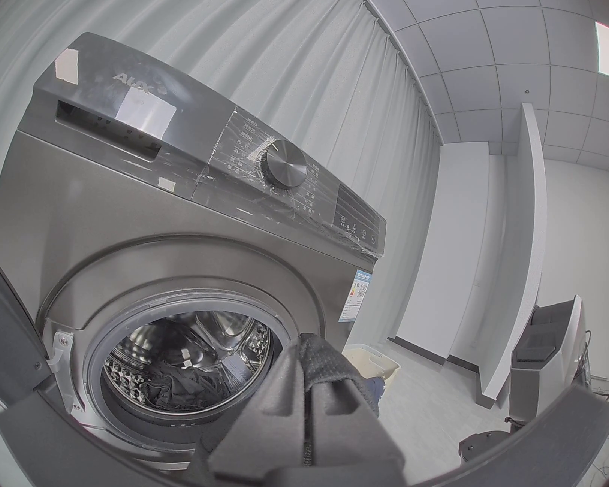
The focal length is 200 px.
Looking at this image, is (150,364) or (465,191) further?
(465,191)

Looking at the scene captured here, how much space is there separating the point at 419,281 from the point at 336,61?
7.777 ft

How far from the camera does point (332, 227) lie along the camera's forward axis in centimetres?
28.7

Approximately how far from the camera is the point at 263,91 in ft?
2.276

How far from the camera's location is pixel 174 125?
0.141 meters

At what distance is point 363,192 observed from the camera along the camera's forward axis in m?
1.193

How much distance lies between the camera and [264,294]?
261mm

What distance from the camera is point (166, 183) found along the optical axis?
0.153 meters

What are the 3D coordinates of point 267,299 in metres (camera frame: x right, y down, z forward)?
(-0.052, 0.079, 0.265)

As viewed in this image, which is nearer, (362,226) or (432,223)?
(362,226)

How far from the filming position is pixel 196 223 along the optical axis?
0.180 meters

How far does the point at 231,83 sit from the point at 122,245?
0.805m

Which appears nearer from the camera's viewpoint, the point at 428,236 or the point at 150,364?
the point at 150,364

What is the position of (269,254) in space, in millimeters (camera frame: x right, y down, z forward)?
(-45, 14, 245)

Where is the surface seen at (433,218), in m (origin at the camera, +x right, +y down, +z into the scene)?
(1.669, -0.316, 2.238)

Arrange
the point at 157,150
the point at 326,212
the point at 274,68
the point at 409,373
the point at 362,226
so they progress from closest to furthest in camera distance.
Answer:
1. the point at 157,150
2. the point at 326,212
3. the point at 362,226
4. the point at 274,68
5. the point at 409,373

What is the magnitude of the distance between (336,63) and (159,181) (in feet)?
4.332

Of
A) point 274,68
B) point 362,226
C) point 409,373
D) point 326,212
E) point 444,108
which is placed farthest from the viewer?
point 444,108

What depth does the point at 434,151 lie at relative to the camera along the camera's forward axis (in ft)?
7.096

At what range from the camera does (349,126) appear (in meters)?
1.024

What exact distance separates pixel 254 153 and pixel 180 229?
0.113m

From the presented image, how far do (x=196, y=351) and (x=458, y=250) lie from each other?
8.607 ft

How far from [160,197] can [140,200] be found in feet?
0.063
